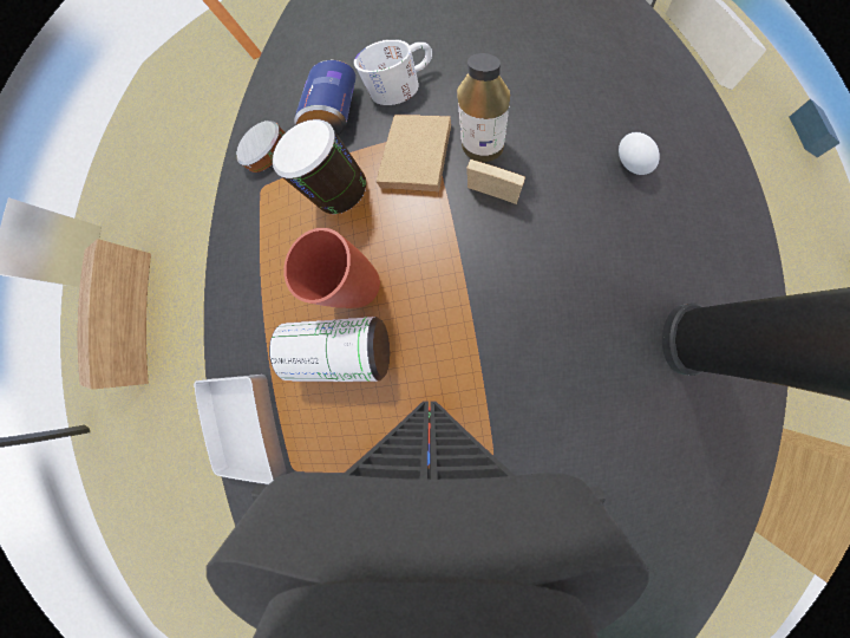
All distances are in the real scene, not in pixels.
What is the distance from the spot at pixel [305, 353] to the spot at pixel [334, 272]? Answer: 0.106 metres.
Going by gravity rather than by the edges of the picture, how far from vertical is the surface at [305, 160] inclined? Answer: 89 deg.
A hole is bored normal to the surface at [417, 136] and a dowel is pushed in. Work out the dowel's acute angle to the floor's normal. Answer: 0 deg.
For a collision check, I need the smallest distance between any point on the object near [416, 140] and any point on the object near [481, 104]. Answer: 0.018 metres.
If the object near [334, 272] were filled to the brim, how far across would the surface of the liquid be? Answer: 0.062 metres.
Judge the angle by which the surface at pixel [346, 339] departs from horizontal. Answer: 19 deg.
